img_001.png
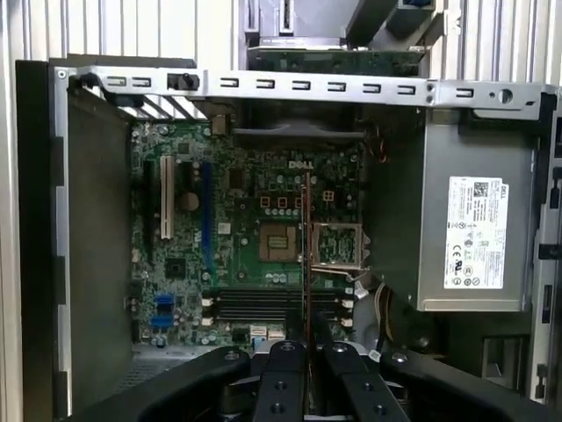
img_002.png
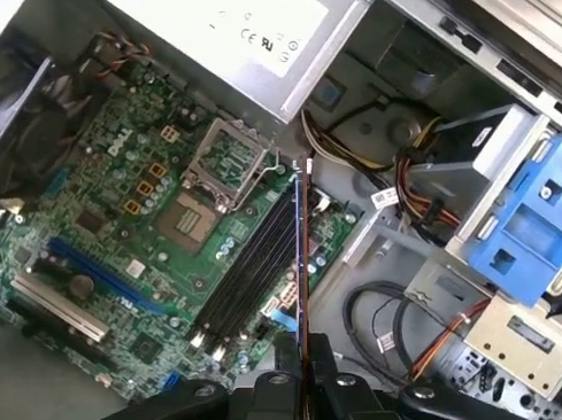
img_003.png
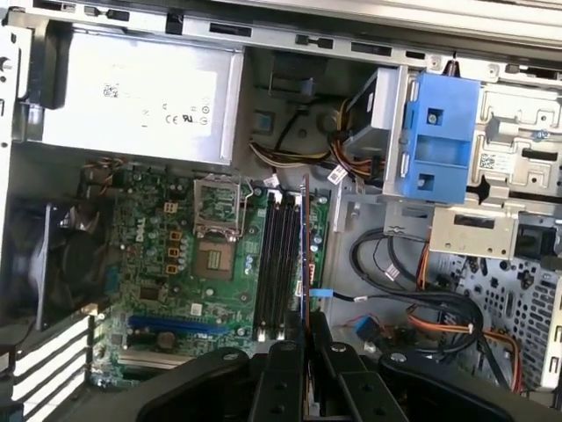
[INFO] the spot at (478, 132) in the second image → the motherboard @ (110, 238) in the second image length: 29 centimeters.
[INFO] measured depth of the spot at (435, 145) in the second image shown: 33 centimeters.
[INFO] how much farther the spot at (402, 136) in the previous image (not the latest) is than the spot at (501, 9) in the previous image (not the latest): 17 centimeters.
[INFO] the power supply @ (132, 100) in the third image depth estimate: 23 centimeters.
